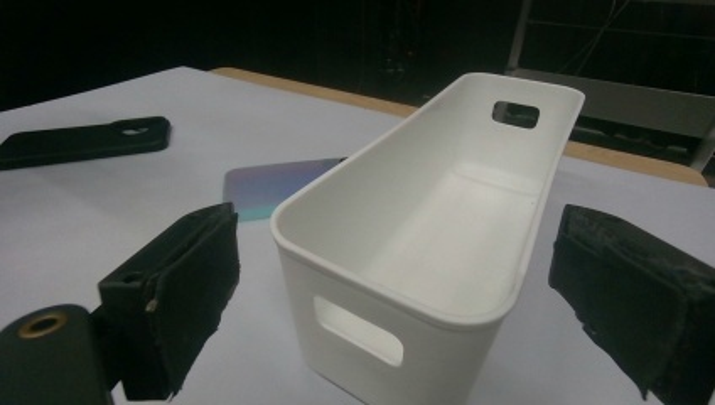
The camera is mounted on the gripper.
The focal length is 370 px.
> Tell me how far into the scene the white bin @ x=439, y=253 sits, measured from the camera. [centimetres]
27.2 centimetres
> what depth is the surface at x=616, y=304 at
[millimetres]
73 millimetres
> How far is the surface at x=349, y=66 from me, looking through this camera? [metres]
1.608 metres
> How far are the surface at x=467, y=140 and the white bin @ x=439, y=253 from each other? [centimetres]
13.9 centimetres
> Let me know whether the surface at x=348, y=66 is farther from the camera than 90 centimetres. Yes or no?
Yes
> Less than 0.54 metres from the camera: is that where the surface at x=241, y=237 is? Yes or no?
Yes
